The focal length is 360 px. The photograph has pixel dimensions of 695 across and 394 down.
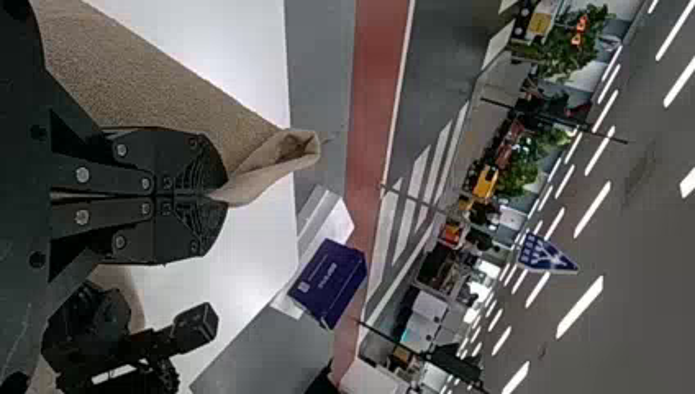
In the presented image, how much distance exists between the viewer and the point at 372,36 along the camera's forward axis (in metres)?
2.626

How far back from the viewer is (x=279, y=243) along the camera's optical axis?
856mm

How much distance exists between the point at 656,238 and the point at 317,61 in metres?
3.898

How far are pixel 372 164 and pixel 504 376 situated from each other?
594.8cm

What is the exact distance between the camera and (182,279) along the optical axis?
0.624m

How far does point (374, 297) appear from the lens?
595.9cm

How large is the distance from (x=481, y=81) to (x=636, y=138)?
103.05 inches

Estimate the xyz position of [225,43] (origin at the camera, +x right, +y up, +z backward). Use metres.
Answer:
(-0.175, 0.217, -0.504)

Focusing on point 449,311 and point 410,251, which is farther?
point 449,311

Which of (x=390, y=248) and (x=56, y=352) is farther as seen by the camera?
(x=390, y=248)

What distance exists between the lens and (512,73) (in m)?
8.668

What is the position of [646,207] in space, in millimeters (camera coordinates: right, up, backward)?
(3570, -145, -4194)

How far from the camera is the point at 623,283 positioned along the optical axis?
3.928 metres

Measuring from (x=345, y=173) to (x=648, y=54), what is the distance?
8.019 meters

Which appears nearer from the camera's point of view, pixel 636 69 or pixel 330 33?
pixel 330 33

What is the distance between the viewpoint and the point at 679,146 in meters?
4.024

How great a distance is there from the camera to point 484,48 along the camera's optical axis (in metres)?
5.735
